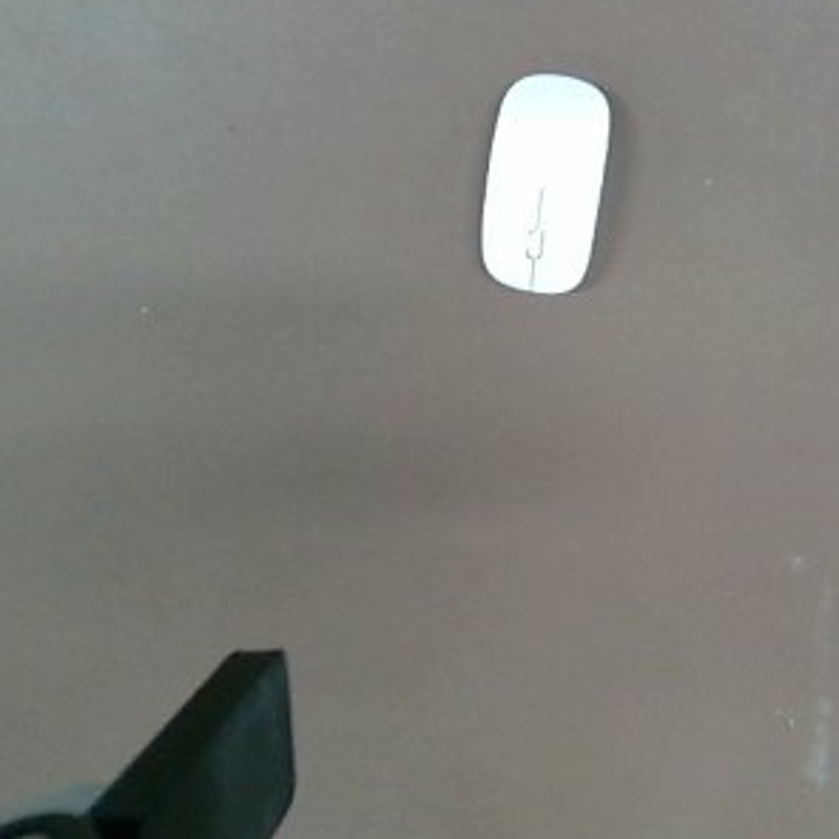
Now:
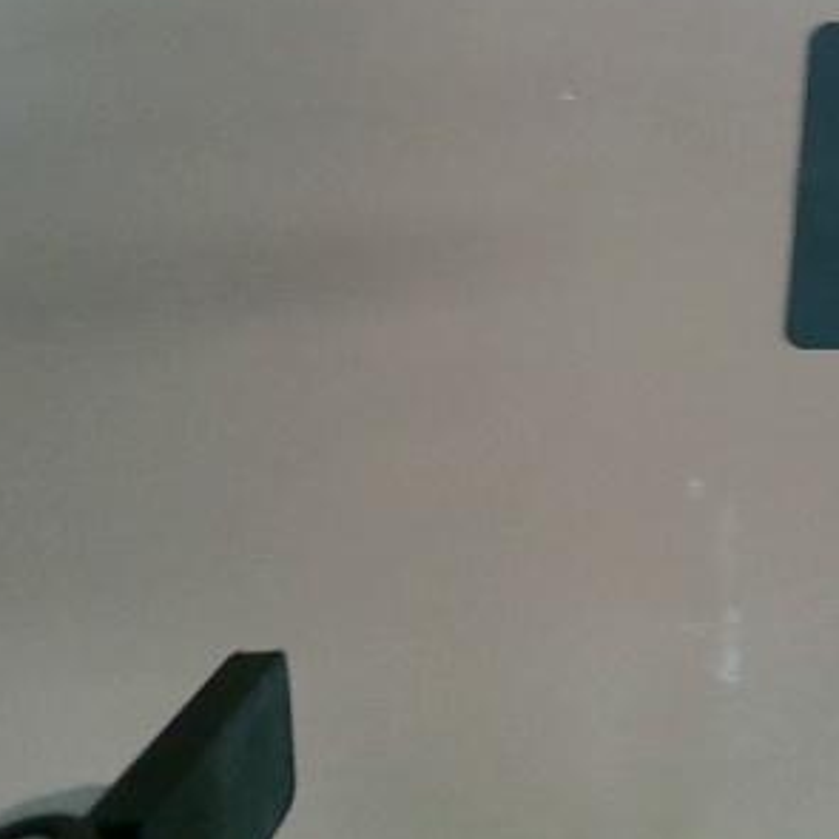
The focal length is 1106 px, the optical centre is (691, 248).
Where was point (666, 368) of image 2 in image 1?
[777, 440]
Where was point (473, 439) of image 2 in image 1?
[595, 492]
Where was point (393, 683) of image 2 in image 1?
[494, 738]
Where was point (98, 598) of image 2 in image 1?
[243, 612]
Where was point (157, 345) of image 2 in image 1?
[335, 374]
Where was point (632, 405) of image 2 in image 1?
[744, 473]
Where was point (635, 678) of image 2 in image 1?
[725, 763]
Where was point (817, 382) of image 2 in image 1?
out of view
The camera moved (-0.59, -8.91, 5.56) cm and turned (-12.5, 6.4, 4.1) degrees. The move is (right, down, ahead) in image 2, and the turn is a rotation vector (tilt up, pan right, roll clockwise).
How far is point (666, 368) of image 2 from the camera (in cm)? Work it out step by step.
Same point in image 1: (777, 440)
Lens distortion: small
Corrected for the turn = (777, 440) rotated by (12.5, -6.4, -4.1) degrees = (657, 194)
Disparity in y = 194 - 368 = -174 px
Pixels from centre = 194 - 248 = -54 px
Depth = (focal length * move down - pixels from centre * move ahead) / disparity = (1106 * (-8.91) - (-54) * 5.56) / (-174) = (-9854.46 - (-300.24)) / (-174) = -9554.22 / (-174) = 54.9 cm
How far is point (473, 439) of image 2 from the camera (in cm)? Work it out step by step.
Same point in image 1: (595, 492)
Lens distortion: small
Corrected for the turn = (595, 492) rotated by (12.5, -6.4, -4.1) degrees = (481, 259)
Disparity in y = 259 - 439 = -180 px
Pixels from centre = 259 - 248 = 11 px
Depth = (focal length * move down - pixels from centre * move ahead) / disparity = (1106 * (-8.91) - 11 * 5.56) / (-180) = (-9854.46 - 61.16) / (-180) = -9915.62 / (-180) = 55.1 cm
